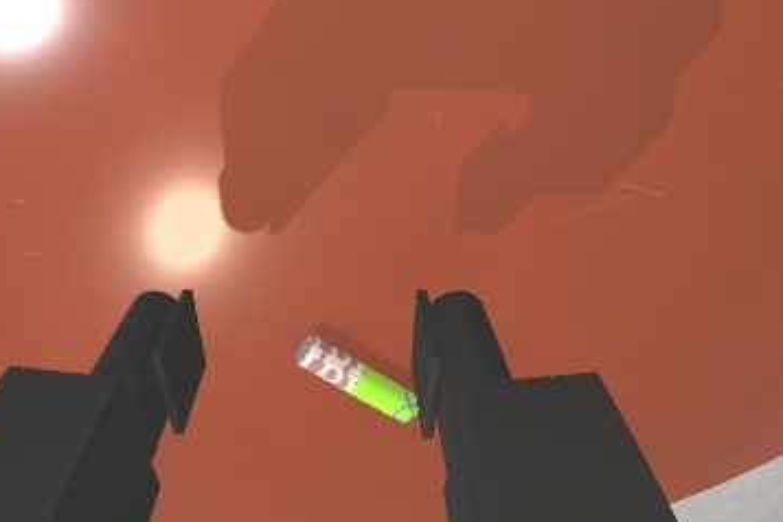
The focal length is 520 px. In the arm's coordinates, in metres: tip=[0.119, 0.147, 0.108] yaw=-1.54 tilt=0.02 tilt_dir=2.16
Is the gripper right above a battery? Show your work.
Battery: pixel (356, 378)
Spot straight below the gripper: (315, 254)
Offset right in the picture ≈ 0.012 m
Offset up in the picture ≈ -0.038 m
Picture right, in the arm's axes = (cos(yaw), sin(yaw)) = (cos(-1.54), sin(-1.54)) = (0.031, -1.000)
Picture up, in the arm's axes = (-sin(yaw), cos(yaw)) = (1.000, 0.031)
Move = offset right × picture right + offset up × picture up = 0.012 × (0.031, -1.000) + (-0.038) × (1.000, 0.031) = (-0.038, -0.013) m
Goal = tip + move = (0.119, 0.147) + (-0.038, -0.013) = (0.081, 0.134) m
Distance to move = √((-0.038)² + (-0.013)²) = 0.040 m
Lined up (within 0.02 m)? 0.040 ≥ 0.02, so no
